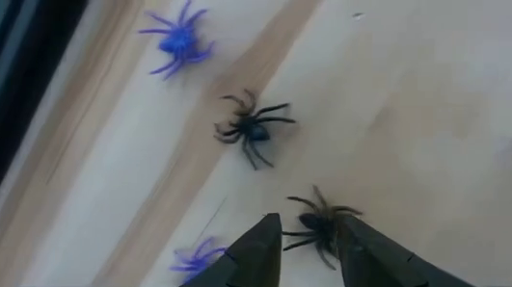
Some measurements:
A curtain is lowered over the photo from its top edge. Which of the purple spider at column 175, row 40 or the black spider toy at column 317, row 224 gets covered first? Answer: The purple spider.
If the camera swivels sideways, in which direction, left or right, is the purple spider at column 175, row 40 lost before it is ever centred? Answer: Right.
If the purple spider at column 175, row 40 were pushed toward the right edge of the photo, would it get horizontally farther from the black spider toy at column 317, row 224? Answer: No.
